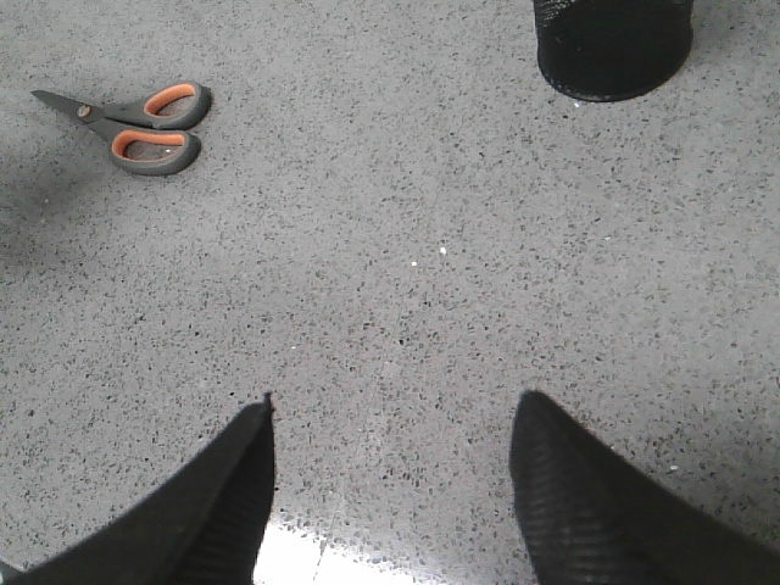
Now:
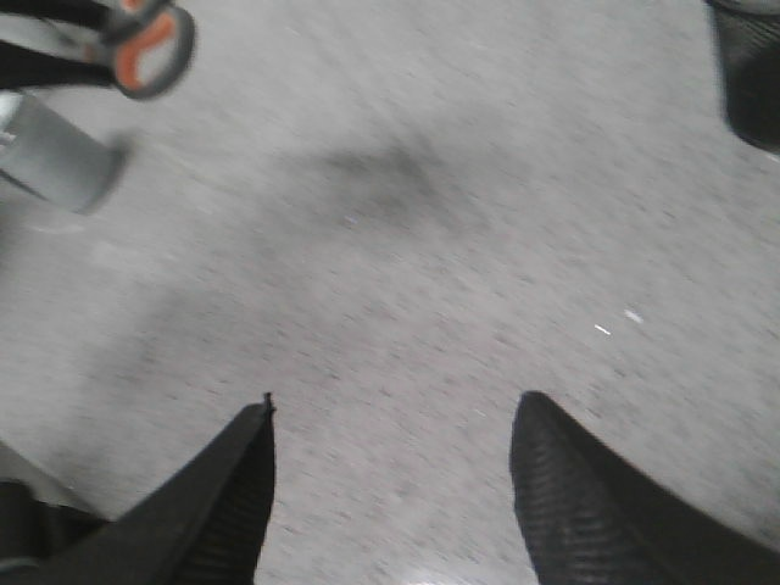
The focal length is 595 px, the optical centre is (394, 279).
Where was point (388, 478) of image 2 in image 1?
[204, 422]
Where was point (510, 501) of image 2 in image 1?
[325, 434]
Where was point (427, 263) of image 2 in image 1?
[251, 200]
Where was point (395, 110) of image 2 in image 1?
[220, 34]
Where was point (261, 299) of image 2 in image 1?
[65, 238]
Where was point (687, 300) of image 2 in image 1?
[494, 236]
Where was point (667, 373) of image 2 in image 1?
[472, 305]
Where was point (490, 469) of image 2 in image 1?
[307, 405]
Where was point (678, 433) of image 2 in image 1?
[478, 359]
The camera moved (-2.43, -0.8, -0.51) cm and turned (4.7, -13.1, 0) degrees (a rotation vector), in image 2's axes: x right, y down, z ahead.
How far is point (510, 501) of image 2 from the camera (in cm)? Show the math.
In image 1: (325, 434)
Lens distortion: small
Without the rotation = (325, 434) rotated by (-4.7, 13.1, 0) degrees = (462, 488)
Disparity in x = 462 - 510 = -48 px
Pixels from centre = 462 - 394 = 68 px
Depth = (focal length · move right - pixels from centre · move ahead) / disparity = (595 · (-2.43) - 68 · (-0.51)) / (-48) = (-1445.85 - (-34.68)) / (-48) = -1411.17 / (-48) = 29.4 cm
